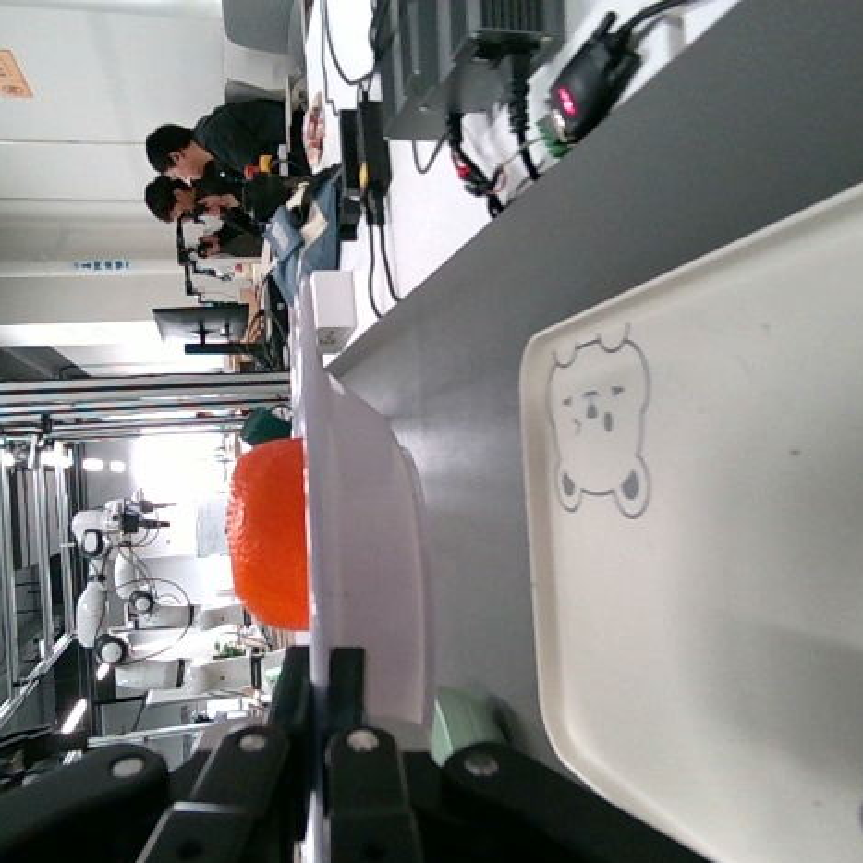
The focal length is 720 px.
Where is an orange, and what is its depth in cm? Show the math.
Location: (265, 512)
Edge pixels: (263, 442), (268, 625)
Size in the image = √((268 − 263)² + (625 − 442)²) = 183 px
Actual size ≈ 6.0 cm
Distance from the camera = focal length × actual size ÷ size in the image = 720 × 6.0 ÷ 183 = 23.6 cm
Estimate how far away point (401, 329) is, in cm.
82.2
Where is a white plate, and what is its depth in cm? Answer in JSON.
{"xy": [732, 425], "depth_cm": 28.8}
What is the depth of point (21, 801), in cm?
10.5
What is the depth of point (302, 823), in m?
0.132
